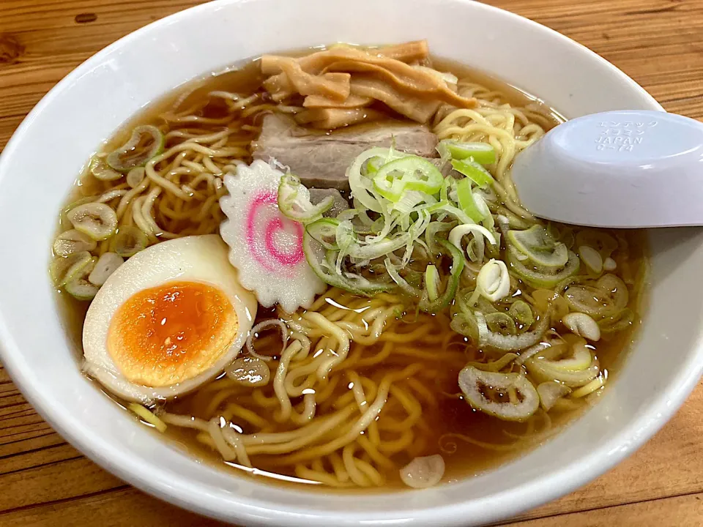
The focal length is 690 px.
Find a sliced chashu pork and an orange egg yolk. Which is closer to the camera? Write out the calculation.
Sliced chashu pork: at (335, 148), depth ≈ 26.1 cm
Orange egg yolk: at (170, 333), depth ≈ 20.7 cm
Compare the depths: 20.7 < 26.1
Closer to the camera: orange egg yolk
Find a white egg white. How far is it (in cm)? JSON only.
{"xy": [157, 274], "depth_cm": 21.8}
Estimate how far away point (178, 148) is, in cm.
26.6
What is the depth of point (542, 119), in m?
0.28
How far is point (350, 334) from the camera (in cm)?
22.4
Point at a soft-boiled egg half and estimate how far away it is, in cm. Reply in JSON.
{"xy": [168, 320], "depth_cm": 20.8}
